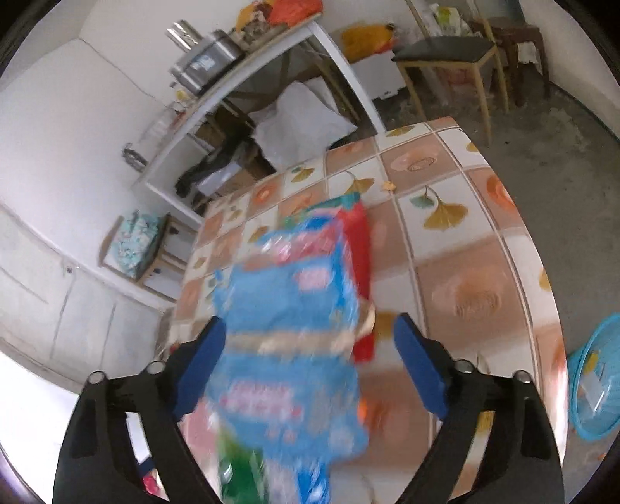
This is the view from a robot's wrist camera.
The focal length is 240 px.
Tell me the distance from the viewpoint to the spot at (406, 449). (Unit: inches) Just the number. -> 5.3
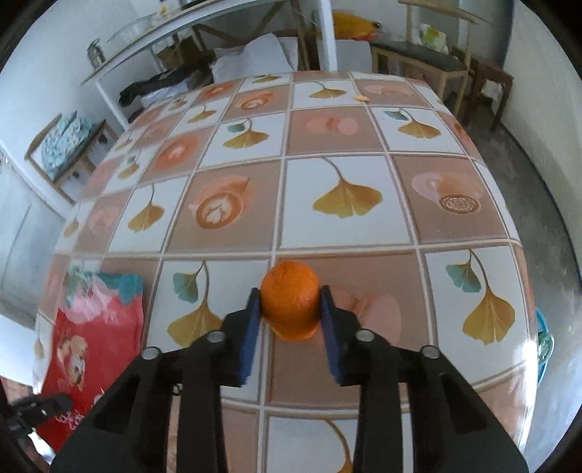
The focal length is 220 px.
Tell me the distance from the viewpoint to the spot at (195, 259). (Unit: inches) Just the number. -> 6.4
